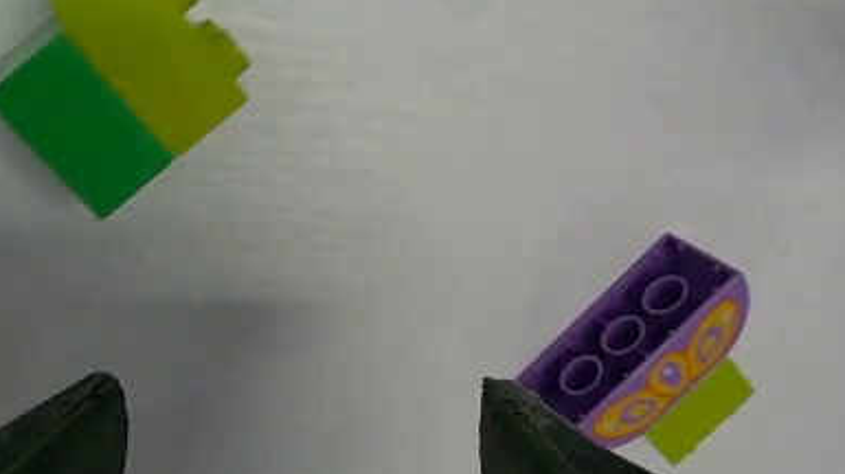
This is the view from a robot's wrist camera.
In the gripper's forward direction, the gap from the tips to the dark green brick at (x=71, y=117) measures 2 inches.
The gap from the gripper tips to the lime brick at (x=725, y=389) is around 6 inches.
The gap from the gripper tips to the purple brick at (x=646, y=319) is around 5 inches.
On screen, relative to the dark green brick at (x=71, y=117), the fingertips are lower.
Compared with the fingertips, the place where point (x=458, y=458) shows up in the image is lower.
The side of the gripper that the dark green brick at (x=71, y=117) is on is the left.
